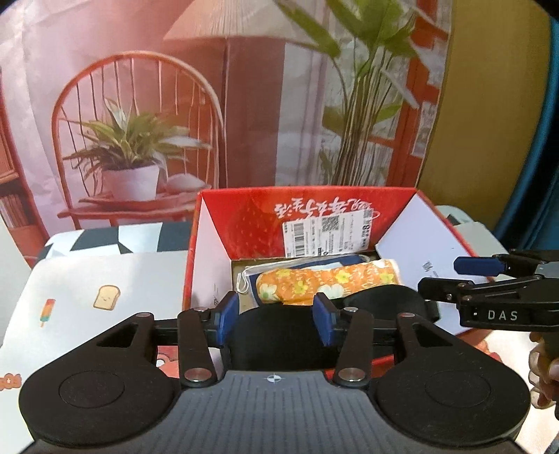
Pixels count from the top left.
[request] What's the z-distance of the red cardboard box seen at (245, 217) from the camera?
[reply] 30.9 centimeters.
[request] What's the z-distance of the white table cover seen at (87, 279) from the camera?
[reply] 31.8 centimeters.
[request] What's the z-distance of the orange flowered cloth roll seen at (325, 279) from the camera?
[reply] 27.6 centimeters.
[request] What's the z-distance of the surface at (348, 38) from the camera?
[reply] 36.9 centimeters.
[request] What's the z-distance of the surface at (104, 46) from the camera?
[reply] 29.6 centimeters.
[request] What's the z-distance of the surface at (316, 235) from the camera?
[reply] 34.1 centimeters.
